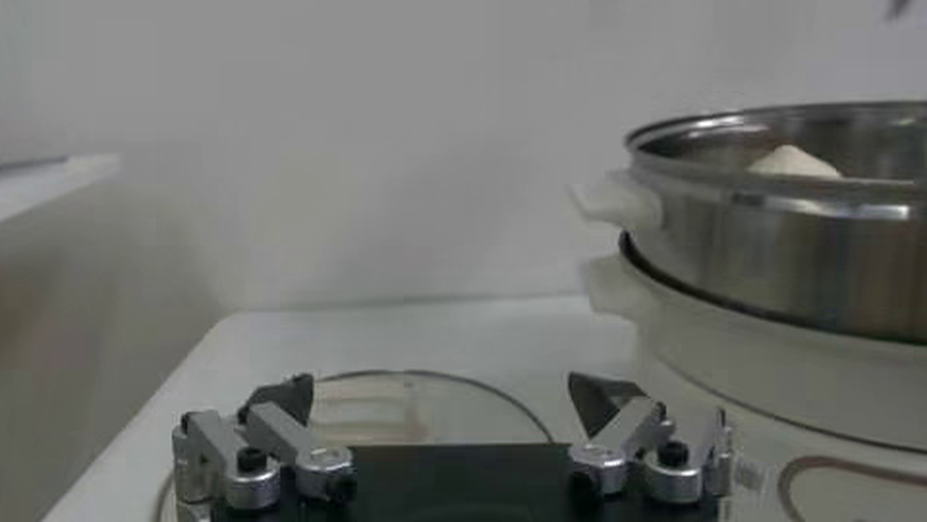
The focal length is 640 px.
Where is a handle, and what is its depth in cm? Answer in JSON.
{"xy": [617, 202], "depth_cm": 37.3}
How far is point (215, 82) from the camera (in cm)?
68.9
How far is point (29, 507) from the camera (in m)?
0.863
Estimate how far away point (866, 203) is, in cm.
26.7
